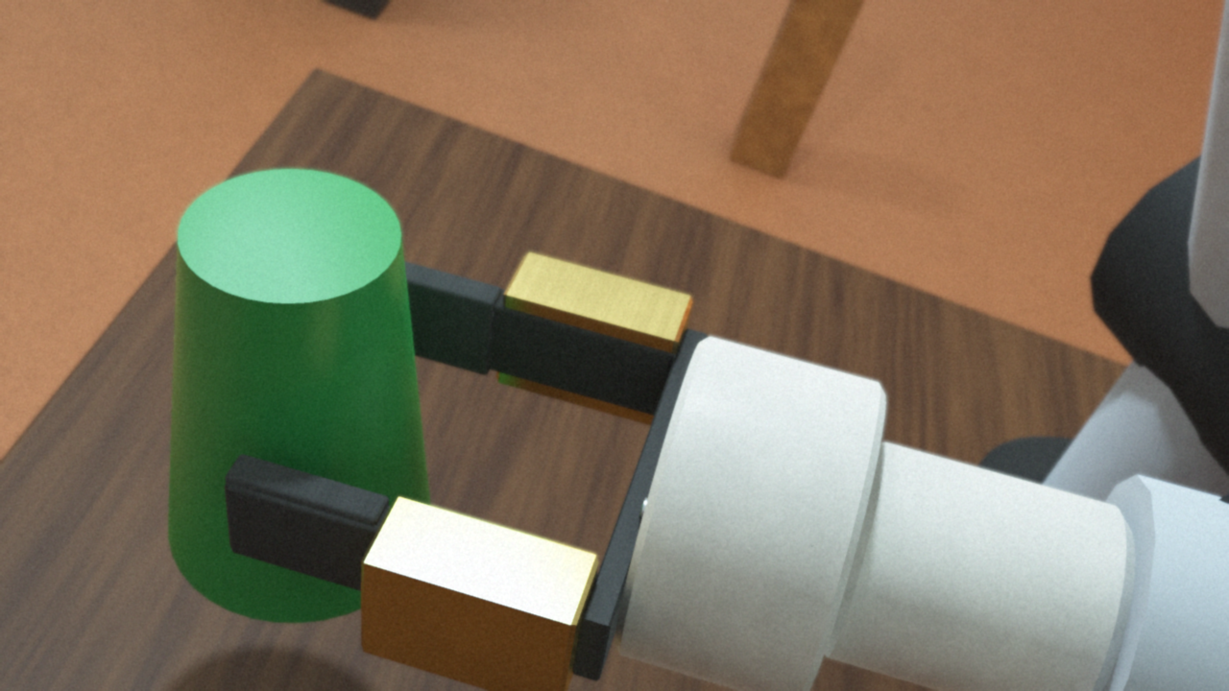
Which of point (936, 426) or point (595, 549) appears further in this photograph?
point (936, 426)

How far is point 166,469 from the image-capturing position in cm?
43.3

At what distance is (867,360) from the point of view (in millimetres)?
596

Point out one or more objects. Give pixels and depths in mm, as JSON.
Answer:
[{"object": "cup", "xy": [287, 370], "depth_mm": 283}]

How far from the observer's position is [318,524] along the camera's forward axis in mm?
281

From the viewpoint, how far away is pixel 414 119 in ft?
2.069

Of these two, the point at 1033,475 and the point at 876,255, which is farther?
the point at 876,255

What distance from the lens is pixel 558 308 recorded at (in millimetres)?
330

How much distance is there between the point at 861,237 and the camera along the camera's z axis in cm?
190.4

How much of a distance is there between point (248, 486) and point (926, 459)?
0.471ft

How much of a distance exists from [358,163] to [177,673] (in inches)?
10.64

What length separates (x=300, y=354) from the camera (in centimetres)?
28.1

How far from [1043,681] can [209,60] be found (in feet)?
5.364

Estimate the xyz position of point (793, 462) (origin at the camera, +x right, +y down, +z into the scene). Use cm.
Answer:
(3.6, 2.3, 27.5)

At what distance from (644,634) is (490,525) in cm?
4.0

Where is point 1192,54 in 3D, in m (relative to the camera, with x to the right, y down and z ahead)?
(1.219, -0.615, 2.894)

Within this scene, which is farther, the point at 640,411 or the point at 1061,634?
the point at 640,411

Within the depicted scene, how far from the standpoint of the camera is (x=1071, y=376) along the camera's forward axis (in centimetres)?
63.6
